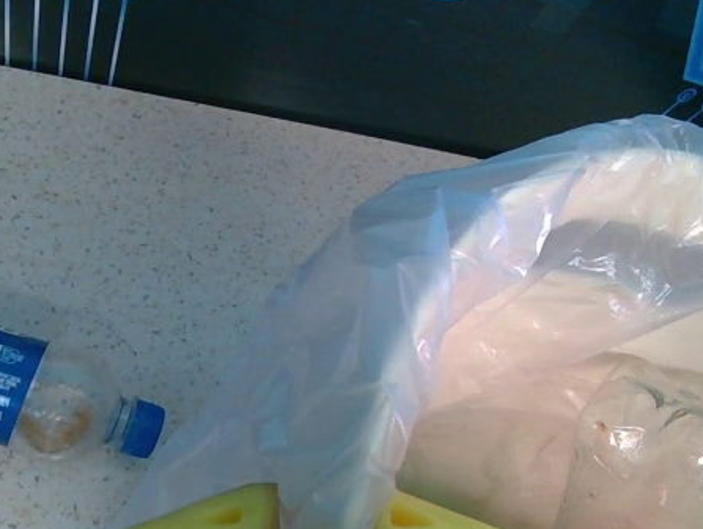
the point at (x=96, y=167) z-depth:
427 mm
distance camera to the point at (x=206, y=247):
436 mm
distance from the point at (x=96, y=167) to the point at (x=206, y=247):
97 mm
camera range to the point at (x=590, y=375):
230 mm
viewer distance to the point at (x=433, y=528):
74 mm
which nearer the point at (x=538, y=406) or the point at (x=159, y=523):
the point at (x=159, y=523)
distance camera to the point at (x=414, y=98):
550 mm
